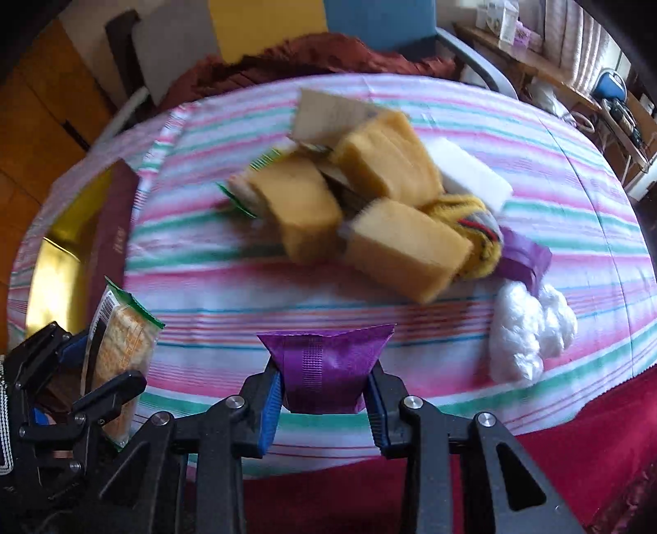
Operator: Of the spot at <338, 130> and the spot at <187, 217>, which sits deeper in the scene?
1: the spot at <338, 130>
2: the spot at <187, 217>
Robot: 2
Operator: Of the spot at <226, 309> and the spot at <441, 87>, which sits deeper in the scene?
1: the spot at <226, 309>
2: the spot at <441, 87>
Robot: 2
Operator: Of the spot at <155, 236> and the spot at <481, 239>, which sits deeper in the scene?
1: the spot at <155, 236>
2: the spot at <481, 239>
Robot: 1
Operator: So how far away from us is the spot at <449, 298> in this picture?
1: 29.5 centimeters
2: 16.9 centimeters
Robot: 2
